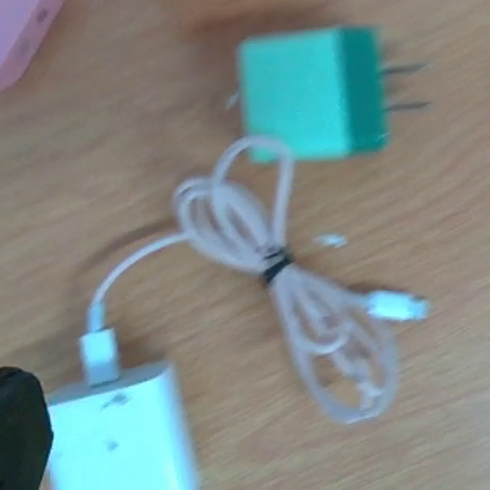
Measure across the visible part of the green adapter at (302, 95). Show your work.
Actual size ≈ 4.6 cm
Endpoints: (240, 101), (384, 89)
Size in the image = √((384 − 240)² + (101 − 89)²) = 144 px
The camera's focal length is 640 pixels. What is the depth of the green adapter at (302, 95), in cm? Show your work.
Distance from the camera = focal length × actual size ÷ size in the image = 640 × 4.6 ÷ 144 = 20.4 cm
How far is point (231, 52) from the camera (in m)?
0.225
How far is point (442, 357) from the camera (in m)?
0.226
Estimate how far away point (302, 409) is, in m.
0.223
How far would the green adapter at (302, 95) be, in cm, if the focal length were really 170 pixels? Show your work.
Distance from the camera = focal length × actual size ÷ size in the image = 170 × 4.6 ÷ 144 = 5.4 cm
